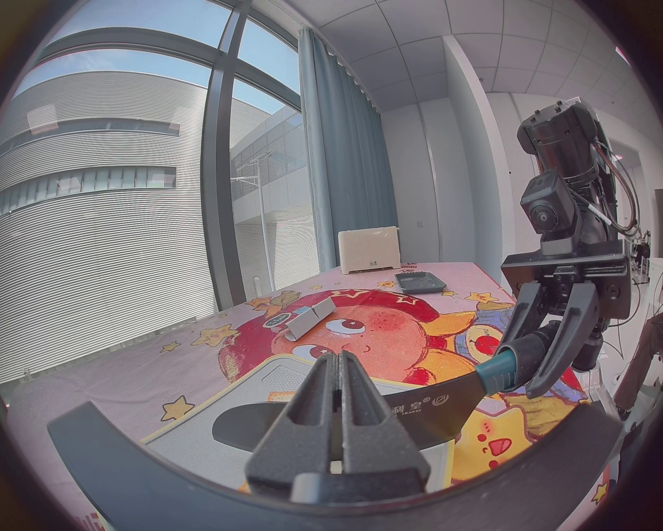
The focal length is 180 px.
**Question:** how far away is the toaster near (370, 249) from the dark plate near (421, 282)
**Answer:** 10 in

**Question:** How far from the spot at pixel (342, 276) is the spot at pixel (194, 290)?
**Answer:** 25 in

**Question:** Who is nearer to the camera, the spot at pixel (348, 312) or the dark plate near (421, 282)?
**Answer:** the spot at pixel (348, 312)

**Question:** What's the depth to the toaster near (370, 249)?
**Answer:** 26 in

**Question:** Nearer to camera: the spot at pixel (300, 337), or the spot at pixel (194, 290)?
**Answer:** the spot at pixel (300, 337)

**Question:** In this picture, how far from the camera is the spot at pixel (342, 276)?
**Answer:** 25 in

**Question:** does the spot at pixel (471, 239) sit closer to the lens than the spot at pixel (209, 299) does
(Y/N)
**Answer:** N

